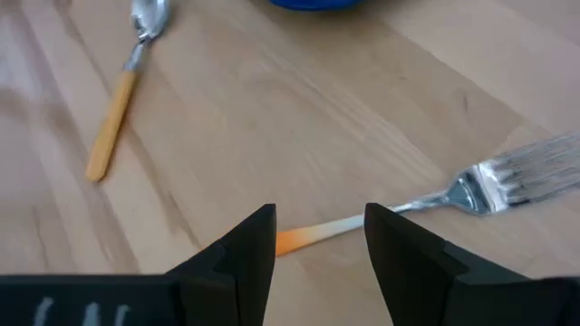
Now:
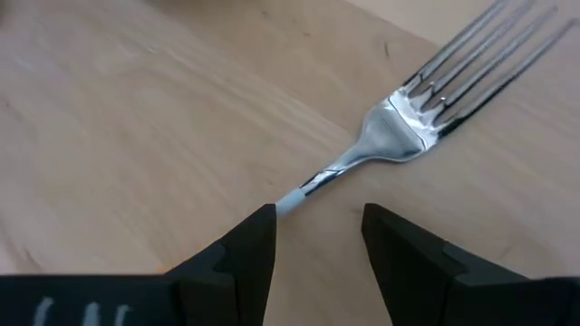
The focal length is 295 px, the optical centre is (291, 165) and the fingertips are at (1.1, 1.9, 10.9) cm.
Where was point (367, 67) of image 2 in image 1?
[450, 115]
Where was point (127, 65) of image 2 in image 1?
[263, 75]
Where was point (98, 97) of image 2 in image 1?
[237, 94]
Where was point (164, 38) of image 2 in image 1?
[293, 60]
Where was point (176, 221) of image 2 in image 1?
[286, 198]
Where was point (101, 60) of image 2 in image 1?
[243, 67]
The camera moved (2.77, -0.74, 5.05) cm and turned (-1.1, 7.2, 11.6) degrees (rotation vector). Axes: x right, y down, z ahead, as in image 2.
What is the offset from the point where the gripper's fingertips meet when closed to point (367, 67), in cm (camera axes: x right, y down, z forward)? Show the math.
Same point in image 1: (450, 115)
Lens distortion: small
Without the rotation = (450, 115) rotated by (1.1, -7.2, -11.6) degrees = (393, 86)
Shift in x = 393 - 367 = 26 px
Pixels from centre = 393 - 291 = 102 px
Depth = (focal length * move right - pixels from centre * move ahead) / shift = (295 * 2.77 - 102 * 5.05) / 26 = (817.15 - 515.1) / 26 = 302.05 / 26 = 11.6 cm
Right of the camera = (x - centre x) * depth / focal length = (367 - 291) * 11.6 / 295 = 3.0 cm
Down from the camera = (y - centre y) * depth / focal length = (67 - 165) * 11.6 / 295 = -3.9 cm
From the fingertips = (right, down, depth) - fingertips = (3.0, -3.9, 11.6) - (1.1, 1.9, 10.9) = (1.9, -5.8, 0.7) cm
Would the fingertips close on that exact spot? no
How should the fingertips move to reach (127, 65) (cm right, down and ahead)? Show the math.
Same point in image 1: (263, 75)
Lens distortion: small
Without the rotation = (263, 75) rotated by (1.1, -7.2, -11.6) degrees = (206, 78)
Shift in x = 206 - 127 = 79 px
Pixels from centre = 206 - 291 = -85 px
Depth = (focal length * move right - pixels from centre * move ahead) / shift = (295 * 2.77 - (-85) * 5.05) / 79 = (817.15 - (-429.25)) / 79 = 1246.4 / 79 = 15.8 cm
Right of the camera = (x - centre x) * depth / focal length = (127 - 291) * 15.8 / 295 = -8.8 cm
Down from the camera = (y - centre y) * depth / focal length = (65 - 165) * 15.8 / 295 = -5.4 cm
From the fingertips = (right, down, depth) - fingertips = (-8.8, -5.4, 15.8) - (1.1, 1.9, 10.9) = (-9.9, -7.3, 4.9) cm
Would the fingertips close on that exact spot? no
